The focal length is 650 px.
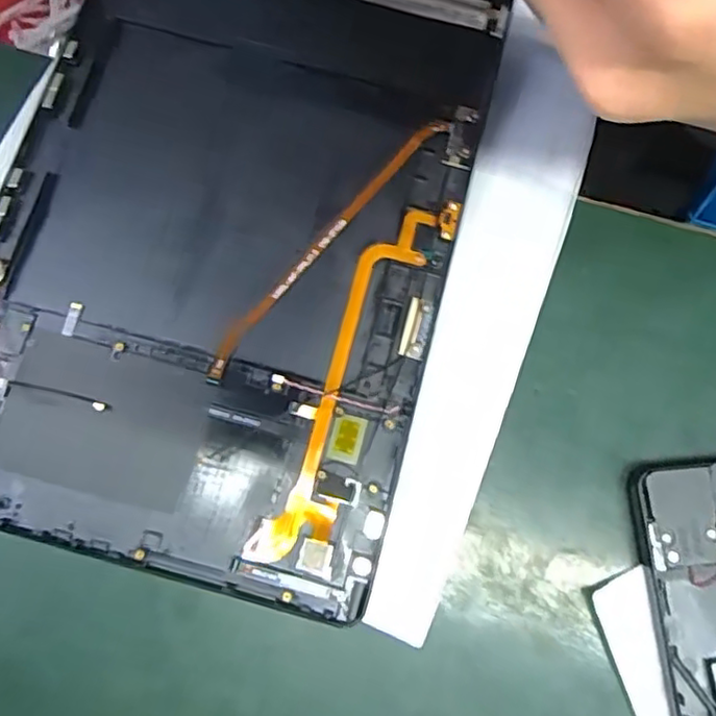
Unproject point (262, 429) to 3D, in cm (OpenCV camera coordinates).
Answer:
(-3.1, 2.3, 21.6)

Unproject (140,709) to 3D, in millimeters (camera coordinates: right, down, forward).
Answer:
(-63, 101, 204)

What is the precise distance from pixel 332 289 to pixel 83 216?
91 millimetres

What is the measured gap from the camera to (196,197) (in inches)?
8.97

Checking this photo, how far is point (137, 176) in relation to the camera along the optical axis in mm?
229

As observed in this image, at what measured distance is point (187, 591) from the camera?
0.682 feet

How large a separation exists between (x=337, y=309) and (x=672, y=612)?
5.54 inches

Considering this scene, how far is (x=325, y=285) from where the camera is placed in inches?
8.80

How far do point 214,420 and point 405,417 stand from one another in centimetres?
6.2

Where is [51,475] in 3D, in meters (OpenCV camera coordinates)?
(-0.096, 0.036, 0.212)

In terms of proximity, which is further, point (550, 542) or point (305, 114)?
point (305, 114)

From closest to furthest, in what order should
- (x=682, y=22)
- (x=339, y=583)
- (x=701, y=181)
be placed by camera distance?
(x=682, y=22) < (x=339, y=583) < (x=701, y=181)

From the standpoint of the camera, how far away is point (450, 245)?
223mm

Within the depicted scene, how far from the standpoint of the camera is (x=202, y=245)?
0.23 m

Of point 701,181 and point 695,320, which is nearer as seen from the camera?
point 695,320

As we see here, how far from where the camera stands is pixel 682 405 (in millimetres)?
220

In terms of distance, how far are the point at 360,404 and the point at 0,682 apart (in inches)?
5.20

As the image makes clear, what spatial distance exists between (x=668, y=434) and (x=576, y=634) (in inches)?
2.76

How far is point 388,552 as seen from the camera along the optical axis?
0.682 ft

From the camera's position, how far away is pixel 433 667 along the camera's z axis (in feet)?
0.69

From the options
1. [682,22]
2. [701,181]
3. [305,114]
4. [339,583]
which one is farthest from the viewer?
[701,181]

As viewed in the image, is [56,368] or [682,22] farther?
[56,368]

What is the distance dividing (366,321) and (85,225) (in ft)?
0.34
